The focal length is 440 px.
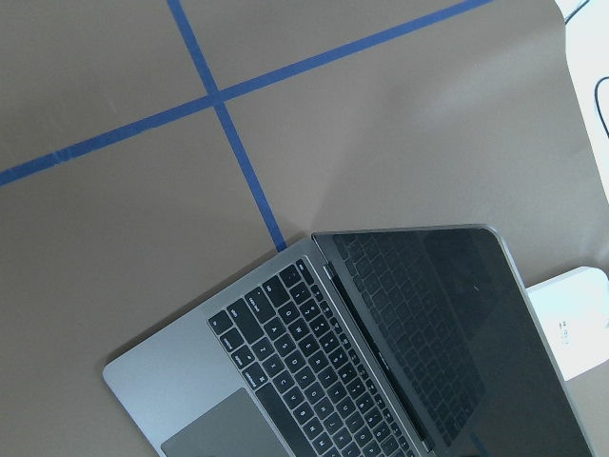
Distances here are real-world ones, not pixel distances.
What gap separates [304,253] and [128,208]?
158mm

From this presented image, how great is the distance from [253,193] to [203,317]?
0.389ft

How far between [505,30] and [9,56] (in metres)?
0.477

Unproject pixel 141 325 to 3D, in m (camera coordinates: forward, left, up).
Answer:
(0.377, 0.139, -0.081)

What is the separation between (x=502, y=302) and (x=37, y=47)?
0.383 meters

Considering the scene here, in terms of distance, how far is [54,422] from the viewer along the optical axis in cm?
35.9

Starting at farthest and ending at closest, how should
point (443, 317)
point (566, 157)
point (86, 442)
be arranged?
point (566, 157)
point (86, 442)
point (443, 317)

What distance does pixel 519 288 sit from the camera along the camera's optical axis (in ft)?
0.779

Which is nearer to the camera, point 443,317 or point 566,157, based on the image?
point 443,317

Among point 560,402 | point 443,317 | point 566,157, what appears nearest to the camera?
point 560,402

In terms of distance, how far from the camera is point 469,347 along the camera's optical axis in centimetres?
30.8

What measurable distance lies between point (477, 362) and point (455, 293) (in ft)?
0.200

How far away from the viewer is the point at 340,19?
0.421 m

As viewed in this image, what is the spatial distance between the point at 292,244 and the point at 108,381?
0.195 metres

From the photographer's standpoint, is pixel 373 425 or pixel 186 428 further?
pixel 373 425

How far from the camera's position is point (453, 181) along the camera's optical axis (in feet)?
1.536

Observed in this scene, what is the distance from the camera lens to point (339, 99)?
1.393 ft

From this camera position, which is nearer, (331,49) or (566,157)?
(331,49)

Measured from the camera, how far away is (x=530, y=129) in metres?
0.497

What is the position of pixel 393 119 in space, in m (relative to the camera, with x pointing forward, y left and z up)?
(0.443, -0.089, 0.111)

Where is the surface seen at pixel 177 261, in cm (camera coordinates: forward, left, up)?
(38.4, 11.0, -2.7)

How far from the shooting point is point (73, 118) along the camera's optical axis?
0.355 metres

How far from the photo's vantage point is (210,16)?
385mm
